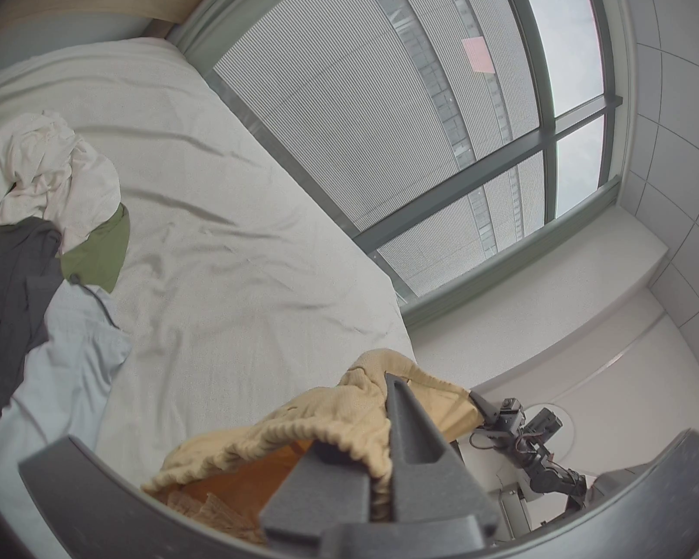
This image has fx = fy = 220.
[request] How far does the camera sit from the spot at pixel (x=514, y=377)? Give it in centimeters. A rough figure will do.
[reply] ~193 cm.
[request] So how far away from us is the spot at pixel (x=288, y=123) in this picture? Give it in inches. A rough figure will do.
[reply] ~39 in.
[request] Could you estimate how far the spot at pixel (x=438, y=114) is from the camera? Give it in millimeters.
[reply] ~1023 mm.
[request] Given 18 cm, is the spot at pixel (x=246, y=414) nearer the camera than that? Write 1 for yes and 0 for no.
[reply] 0
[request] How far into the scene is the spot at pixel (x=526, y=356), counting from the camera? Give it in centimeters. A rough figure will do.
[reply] ~149 cm.
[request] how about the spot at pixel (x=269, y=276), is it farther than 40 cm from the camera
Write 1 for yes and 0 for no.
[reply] 1
